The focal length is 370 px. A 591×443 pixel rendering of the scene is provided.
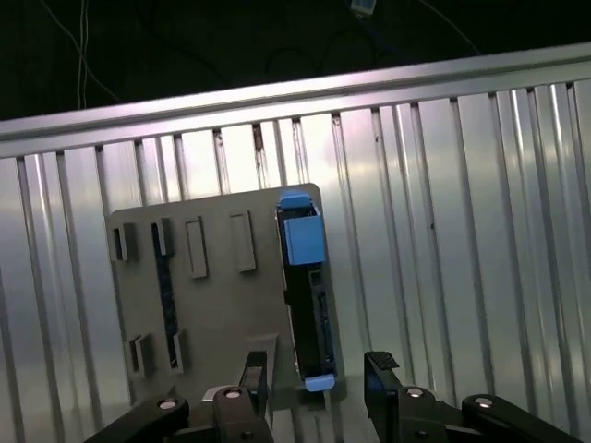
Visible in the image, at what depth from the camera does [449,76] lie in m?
0.36

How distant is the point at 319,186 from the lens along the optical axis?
0.37 m

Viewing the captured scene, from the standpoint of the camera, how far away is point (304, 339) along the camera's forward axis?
0.21m

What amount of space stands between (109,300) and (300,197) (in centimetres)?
26.8

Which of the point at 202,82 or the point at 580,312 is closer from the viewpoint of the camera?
the point at 580,312

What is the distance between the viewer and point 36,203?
1.198ft

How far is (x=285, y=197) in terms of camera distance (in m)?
0.20

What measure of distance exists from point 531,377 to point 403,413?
35.7 centimetres

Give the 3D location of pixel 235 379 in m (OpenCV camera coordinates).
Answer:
(-0.057, 0.152, 0.359)

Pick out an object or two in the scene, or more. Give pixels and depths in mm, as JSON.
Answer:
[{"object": "table", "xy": [442, 232], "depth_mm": 368}, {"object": "disk", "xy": [308, 305], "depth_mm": 210}, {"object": "grey holder", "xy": [212, 305], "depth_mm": 357}]

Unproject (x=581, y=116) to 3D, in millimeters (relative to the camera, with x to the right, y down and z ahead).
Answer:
(292, -111, 368)

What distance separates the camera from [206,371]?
1.177 ft

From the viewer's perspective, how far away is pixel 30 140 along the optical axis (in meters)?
0.36

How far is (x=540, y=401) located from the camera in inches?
14.51

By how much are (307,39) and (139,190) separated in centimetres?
102.9

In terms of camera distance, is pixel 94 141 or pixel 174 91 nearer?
pixel 94 141

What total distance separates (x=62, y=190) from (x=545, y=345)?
514 millimetres
